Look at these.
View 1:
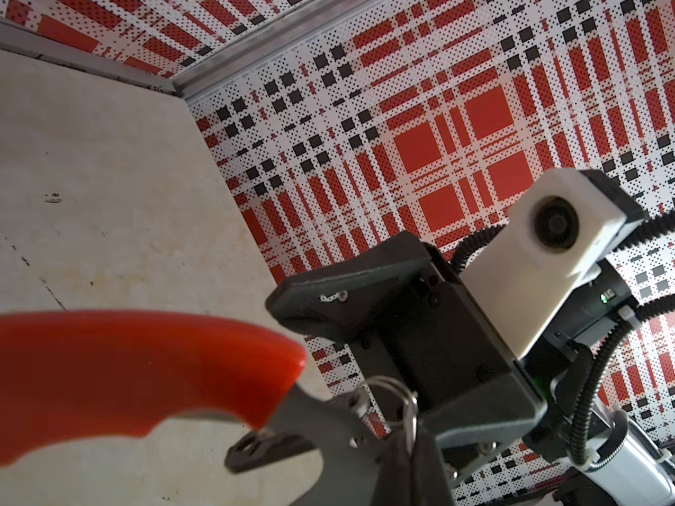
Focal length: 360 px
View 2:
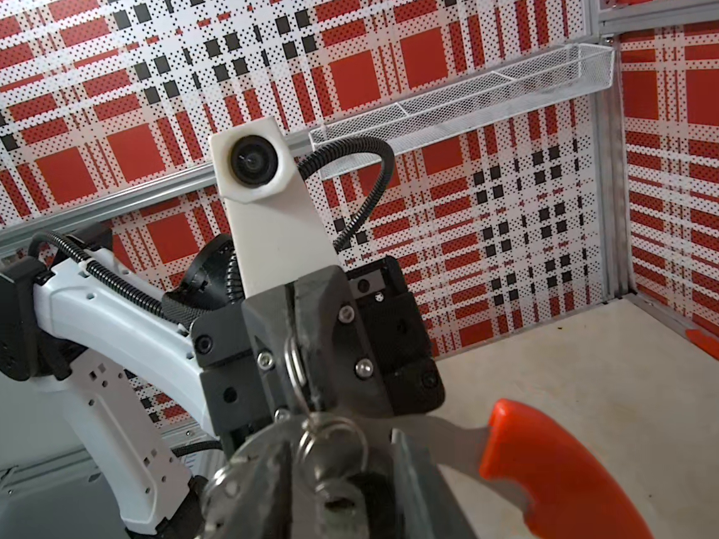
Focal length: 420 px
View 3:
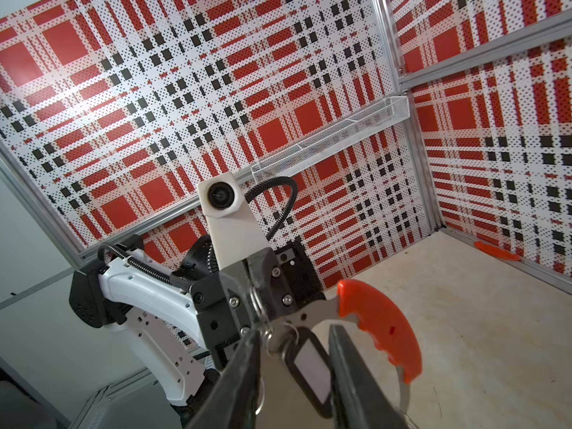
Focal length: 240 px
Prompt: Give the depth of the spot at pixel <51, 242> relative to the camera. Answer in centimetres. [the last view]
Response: 70.2

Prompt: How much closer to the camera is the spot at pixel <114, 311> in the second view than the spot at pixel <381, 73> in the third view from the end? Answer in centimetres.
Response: 30.7

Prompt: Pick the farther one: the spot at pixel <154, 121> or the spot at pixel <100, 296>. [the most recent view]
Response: spot at pixel <154, 121>

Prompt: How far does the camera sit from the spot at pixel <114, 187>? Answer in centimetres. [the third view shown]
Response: 67.6

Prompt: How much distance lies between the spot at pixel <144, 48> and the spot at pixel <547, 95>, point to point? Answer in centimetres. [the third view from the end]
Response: 63.9

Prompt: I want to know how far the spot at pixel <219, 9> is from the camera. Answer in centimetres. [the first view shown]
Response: 56.5

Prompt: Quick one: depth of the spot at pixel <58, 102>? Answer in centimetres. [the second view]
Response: 59.8

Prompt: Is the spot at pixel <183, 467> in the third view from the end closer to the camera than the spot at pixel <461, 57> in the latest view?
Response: yes

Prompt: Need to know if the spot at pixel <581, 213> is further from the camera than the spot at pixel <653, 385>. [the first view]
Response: no

